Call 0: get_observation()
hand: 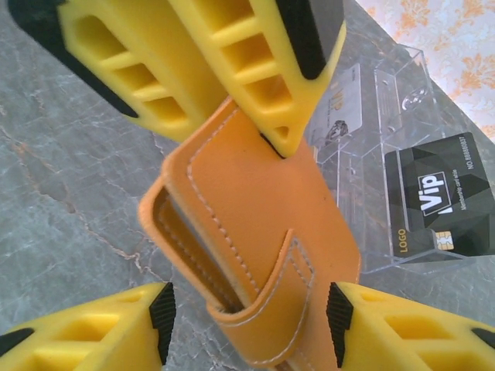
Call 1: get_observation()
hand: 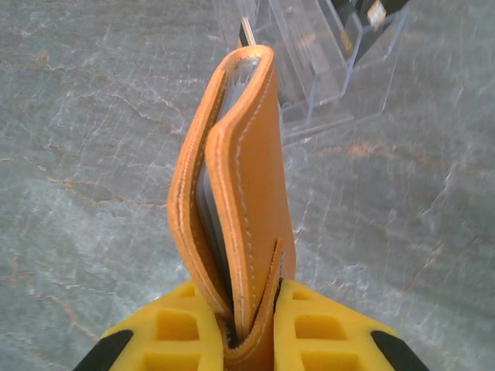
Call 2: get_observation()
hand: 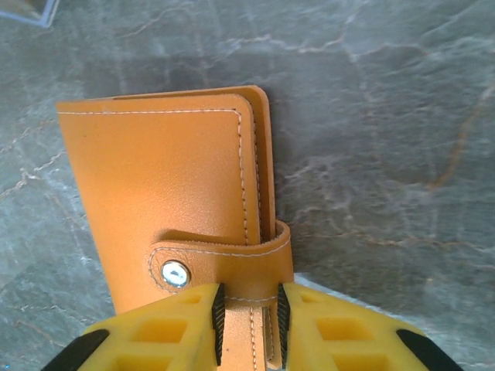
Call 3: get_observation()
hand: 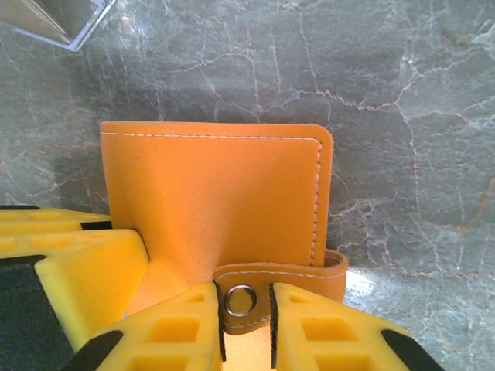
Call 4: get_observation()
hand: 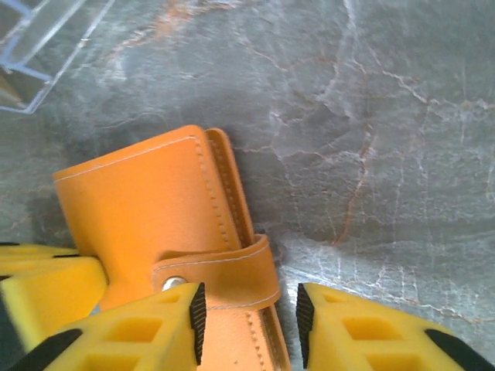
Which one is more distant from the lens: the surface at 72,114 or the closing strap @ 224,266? the surface at 72,114
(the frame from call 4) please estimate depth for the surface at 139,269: approx. 11.4 centimeters
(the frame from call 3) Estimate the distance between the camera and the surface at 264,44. approx. 9.0 centimeters
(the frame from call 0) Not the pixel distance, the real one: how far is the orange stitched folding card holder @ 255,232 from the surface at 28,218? approx. 19.6 centimeters
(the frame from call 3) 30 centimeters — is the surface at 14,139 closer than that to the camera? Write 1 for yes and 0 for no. 1
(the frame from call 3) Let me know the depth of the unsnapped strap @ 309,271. approx. 9.0 centimeters
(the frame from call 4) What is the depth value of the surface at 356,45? approx. 9.7 centimeters
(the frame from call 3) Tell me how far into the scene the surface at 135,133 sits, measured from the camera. approx. 9.3 centimeters
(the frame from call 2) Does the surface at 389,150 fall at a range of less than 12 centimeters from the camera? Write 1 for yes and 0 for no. 1
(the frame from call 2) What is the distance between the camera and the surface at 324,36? approx. 7.4 centimeters
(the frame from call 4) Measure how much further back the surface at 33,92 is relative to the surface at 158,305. approx. 5.5 centimeters
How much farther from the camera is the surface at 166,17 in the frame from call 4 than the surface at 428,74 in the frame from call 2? 4.2 centimeters
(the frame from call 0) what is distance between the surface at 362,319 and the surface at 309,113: approx. 5.0 centimeters
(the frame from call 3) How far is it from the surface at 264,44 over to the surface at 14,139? approx. 11.2 centimeters
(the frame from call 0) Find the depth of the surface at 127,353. approx. 6.1 centimeters
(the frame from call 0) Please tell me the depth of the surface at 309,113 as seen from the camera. approx. 7.6 centimeters
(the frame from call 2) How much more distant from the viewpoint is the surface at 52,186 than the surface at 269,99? approx. 6.1 centimeters
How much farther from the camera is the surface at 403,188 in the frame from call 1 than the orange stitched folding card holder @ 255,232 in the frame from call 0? 13.1 centimeters
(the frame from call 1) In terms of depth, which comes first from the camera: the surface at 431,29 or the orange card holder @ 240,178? the orange card holder @ 240,178
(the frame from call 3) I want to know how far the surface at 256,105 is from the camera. approx. 9.6 centimeters
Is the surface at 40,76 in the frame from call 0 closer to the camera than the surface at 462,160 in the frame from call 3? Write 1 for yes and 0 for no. 0
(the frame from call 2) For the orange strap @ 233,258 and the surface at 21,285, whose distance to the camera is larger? the surface at 21,285
